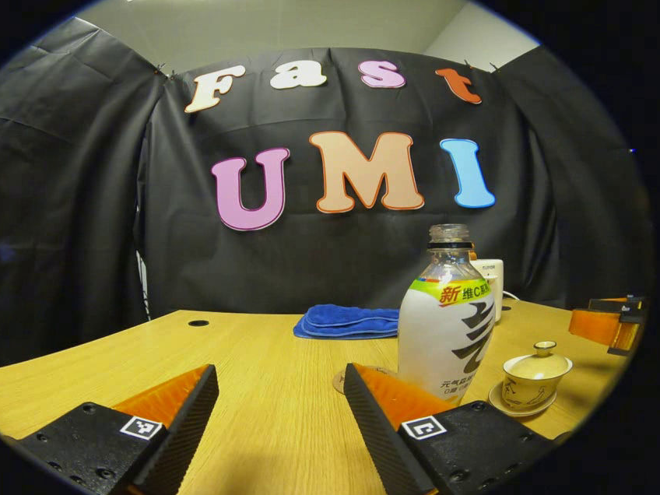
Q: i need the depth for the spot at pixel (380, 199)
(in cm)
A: I'd say 76.2 cm.
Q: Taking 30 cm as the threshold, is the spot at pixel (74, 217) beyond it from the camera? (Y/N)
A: Y.
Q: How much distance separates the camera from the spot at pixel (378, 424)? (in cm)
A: I'd say 7.6 cm.
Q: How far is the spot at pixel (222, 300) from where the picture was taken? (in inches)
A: Depth: 28.4 in.
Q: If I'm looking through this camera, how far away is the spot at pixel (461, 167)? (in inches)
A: Estimated at 31.3 in.
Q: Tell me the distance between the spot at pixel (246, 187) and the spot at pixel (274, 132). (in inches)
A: It comes to 9.6 in.
